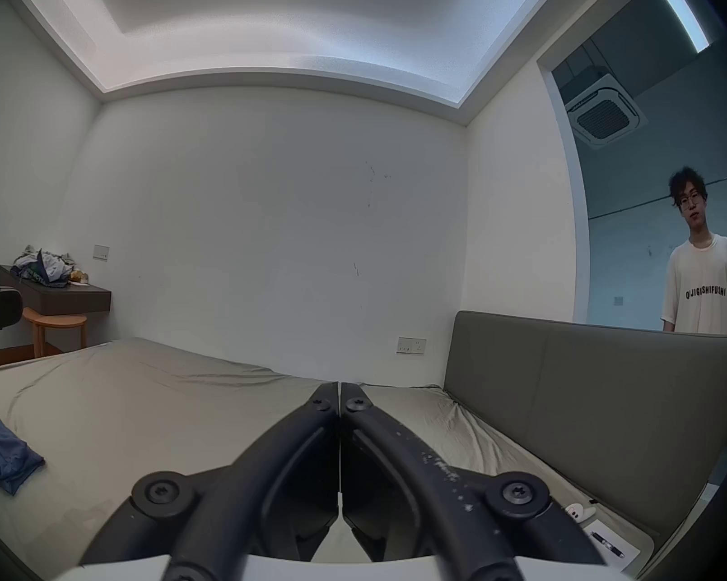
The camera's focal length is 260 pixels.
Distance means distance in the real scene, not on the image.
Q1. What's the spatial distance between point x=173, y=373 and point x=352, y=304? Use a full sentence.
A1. A string stretched from point x=173, y=373 to point x=352, y=304 would measure 1.02 m.

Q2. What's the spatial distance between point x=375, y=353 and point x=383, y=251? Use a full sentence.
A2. A string stretched from point x=375, y=353 to point x=383, y=251 would measure 0.60 m.

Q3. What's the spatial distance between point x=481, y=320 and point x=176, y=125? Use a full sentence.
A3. A string stretched from point x=481, y=320 to point x=176, y=125 would measure 2.33 m.

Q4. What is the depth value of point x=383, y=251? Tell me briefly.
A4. Along the camera's viewing axis, point x=383, y=251 is 1.48 m out.

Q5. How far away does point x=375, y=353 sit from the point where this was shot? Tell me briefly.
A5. Measured from the camera, point x=375, y=353 is 1.47 m away.

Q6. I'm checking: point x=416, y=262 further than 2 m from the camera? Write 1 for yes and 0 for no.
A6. 0

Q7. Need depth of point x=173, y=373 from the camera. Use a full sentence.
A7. The estimated depth of point x=173, y=373 from the camera is 0.94 m.

